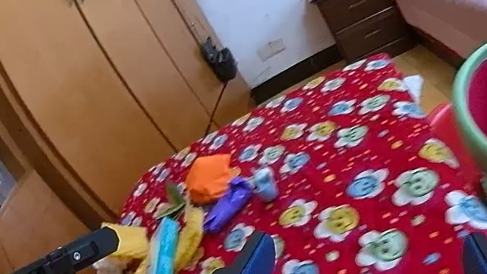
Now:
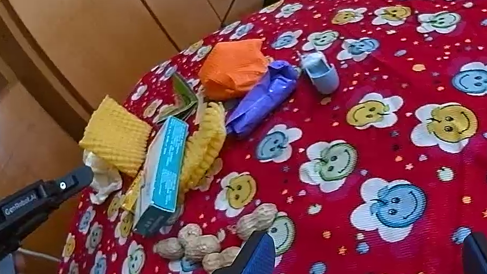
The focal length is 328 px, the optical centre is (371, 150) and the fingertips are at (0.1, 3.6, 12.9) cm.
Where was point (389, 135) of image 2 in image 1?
[303, 230]
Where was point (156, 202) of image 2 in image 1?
out of view
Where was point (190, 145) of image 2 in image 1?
[180, 238]
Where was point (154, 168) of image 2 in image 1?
[156, 253]
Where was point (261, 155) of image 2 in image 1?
[227, 245]
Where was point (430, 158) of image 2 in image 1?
[325, 245]
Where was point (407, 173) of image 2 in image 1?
[310, 256]
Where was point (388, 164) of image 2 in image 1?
[300, 250]
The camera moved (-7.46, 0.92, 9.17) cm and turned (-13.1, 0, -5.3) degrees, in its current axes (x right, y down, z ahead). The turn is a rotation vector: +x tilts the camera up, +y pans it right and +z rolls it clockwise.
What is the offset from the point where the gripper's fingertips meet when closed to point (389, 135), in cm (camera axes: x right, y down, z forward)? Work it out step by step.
Same point in image 1: (303, 230)
Lens distortion: small
With the camera's turn undone = (303, 230) rotated by (13.1, 0, 5.3) degrees = (301, 147)
Parallax in x = 301 - 389 = -88 px
Pixels from centre = 301 - 371 = -70 px
Depth = (focal length * move right - pixels from centre * move ahead) / parallax = (328 * (-7.46) - (-70) * 9.17) / (-88) = (-2446.88 - (-641.9)) / (-88) = -1804.98 / (-88) = 20.5 cm
Right of the camera = (x - centre x) * depth / focal length = (389 - 371) * 20.5 / 328 = 1.1 cm
Down from the camera = (y - centre y) * depth / focal length = (135 - 150) * 20.5 / 328 = -0.9 cm
From the fingertips = (right, down, depth) - fingertips = (1.1, -0.9, 20.5) - (0.1, 3.6, 12.9) = (1.0, -4.5, 7.6) cm
Would the fingertips close on that exact spot? no
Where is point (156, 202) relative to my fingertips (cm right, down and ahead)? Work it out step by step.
Same point in image 1: out of view, so can't triangulate
Estimated depth: about 18.4 cm
Right of the camera: about -14.5 cm
Down from the camera: about 3.5 cm
From the fingertips = (right, down, depth) - fingertips = (-14.5, 3.5, 18.4) - (0.1, 3.6, 12.9) = (-14.6, -0.1, 5.5) cm
Would the fingertips close on that exact spot? no
